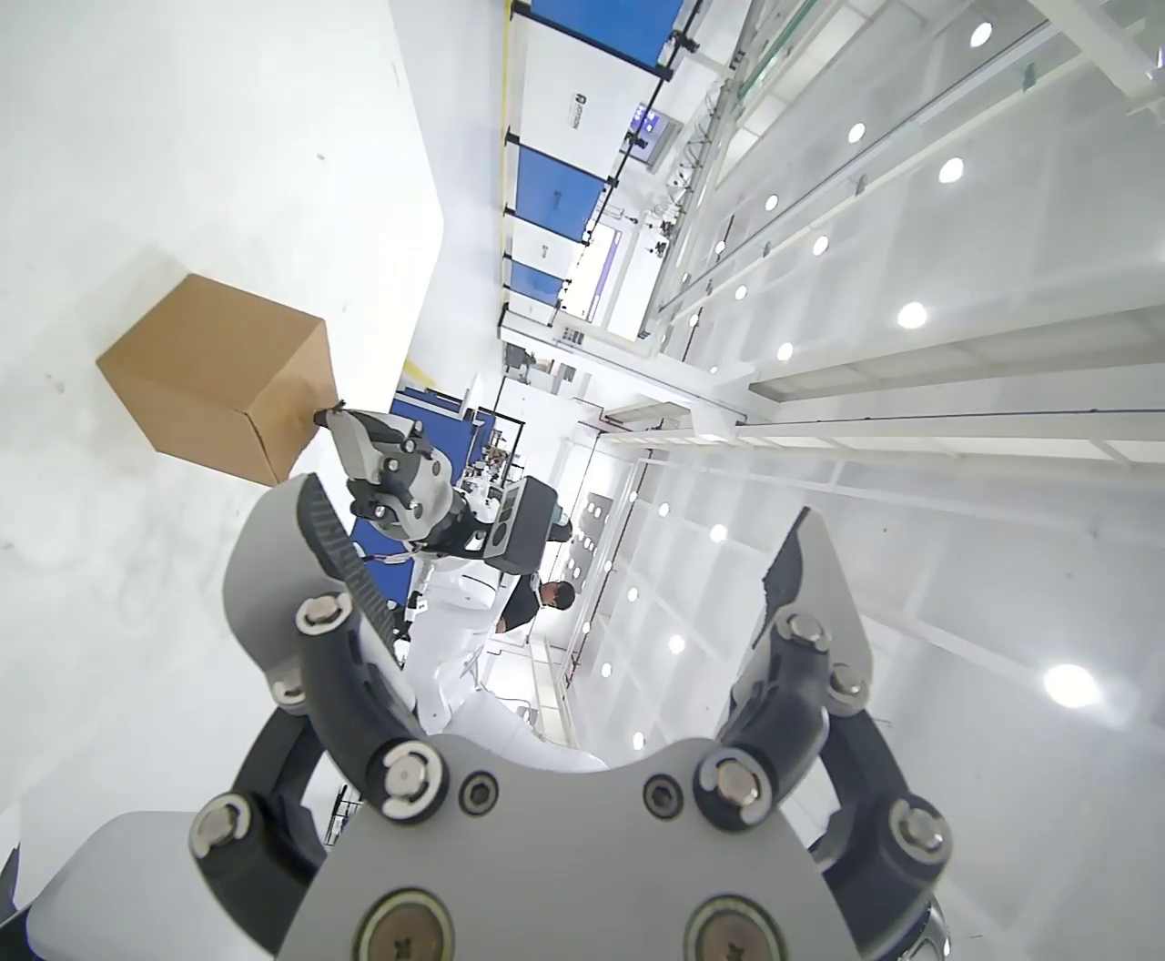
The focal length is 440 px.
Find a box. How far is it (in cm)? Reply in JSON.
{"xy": [218, 372], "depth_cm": 22.3}
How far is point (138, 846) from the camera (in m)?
0.329
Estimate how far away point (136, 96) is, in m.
0.168
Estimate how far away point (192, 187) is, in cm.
22.3
